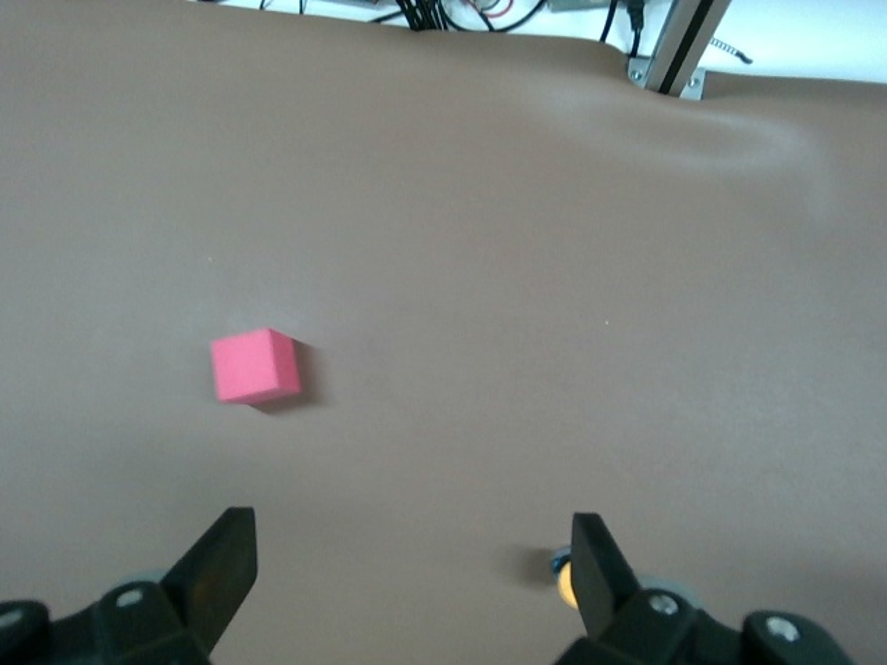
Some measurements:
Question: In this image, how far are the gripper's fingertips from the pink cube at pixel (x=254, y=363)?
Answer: Approximately 38.2 cm

